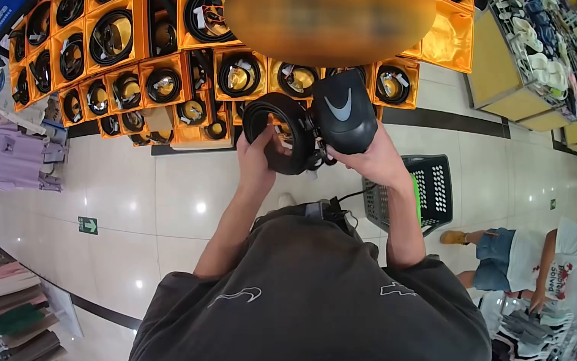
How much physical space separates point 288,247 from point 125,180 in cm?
170.5

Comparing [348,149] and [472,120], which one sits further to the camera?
[472,120]

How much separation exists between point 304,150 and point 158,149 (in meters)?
1.577

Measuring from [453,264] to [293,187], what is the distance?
1.610 meters

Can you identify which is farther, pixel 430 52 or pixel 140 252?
pixel 140 252

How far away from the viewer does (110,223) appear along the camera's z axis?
4.969 feet

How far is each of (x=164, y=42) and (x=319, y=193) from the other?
137.4cm

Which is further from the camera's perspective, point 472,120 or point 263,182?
point 472,120

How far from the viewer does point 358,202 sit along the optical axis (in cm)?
158.0

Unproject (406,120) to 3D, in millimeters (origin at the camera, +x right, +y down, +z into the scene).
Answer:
(922, -460, 1618)

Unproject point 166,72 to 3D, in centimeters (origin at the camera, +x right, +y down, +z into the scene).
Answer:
(-37.3, -33.2, 58.9)

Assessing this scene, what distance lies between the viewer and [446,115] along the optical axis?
1.664 m

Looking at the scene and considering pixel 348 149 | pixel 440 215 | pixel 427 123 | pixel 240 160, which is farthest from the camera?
pixel 427 123

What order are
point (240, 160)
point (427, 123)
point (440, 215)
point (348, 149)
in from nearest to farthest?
point (348, 149)
point (240, 160)
point (440, 215)
point (427, 123)

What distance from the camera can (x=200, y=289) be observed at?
0.300 m

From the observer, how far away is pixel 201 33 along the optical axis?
1.111 ft

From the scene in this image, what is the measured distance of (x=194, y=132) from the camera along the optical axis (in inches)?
49.27

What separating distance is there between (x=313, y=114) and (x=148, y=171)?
65.47 inches

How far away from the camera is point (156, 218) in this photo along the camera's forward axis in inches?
60.07

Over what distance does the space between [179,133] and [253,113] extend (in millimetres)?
1023

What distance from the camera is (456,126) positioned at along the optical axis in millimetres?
1672

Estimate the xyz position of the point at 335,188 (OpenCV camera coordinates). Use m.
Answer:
(0.336, 0.060, 1.662)

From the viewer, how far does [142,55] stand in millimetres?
354
